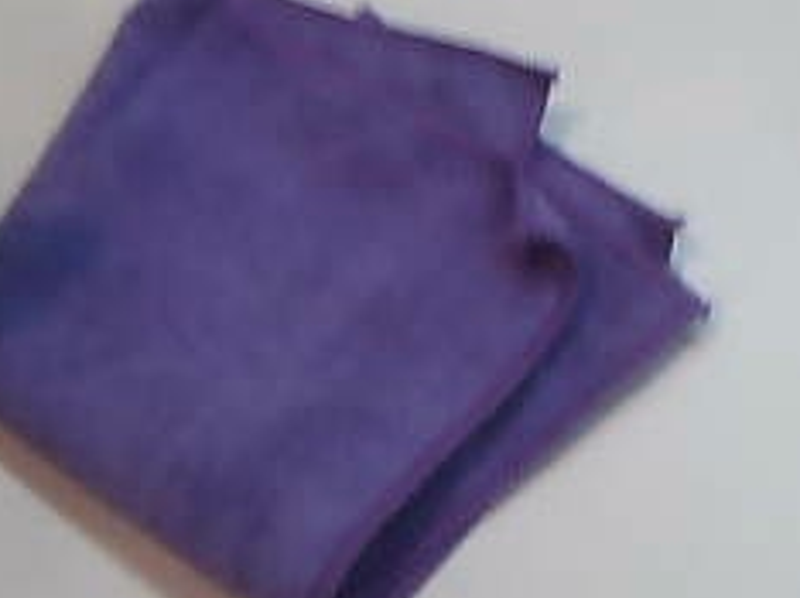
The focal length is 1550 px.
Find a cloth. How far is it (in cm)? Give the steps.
Position in the image: (305, 292)
Opposite edges: (166, 549), (492, 51)
Size in pixels = √((492 - 166)² + (549 - 51)²) = 595 px
Physical size ≈ 16.1 cm
Depth = focal length × physical size / size in pixels = 1550 × 16.1 / 595 = 41.9 cm
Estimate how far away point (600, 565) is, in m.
0.38
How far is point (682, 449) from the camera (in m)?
0.39
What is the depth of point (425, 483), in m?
0.38
